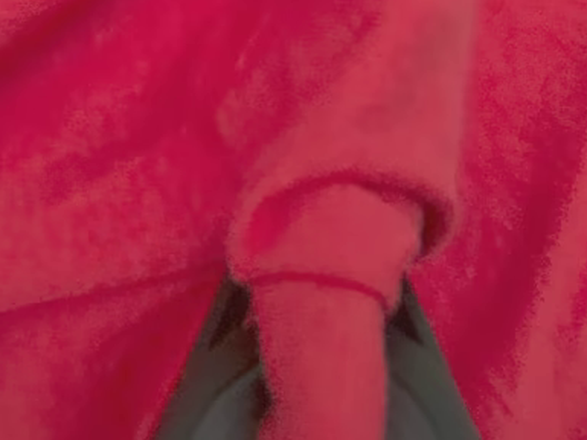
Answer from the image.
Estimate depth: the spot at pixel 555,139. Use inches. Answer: roughly 6.2 in
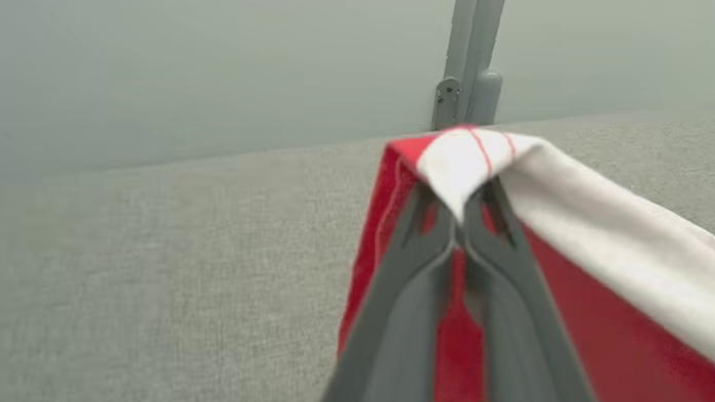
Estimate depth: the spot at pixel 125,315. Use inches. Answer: roughly 11.1 in
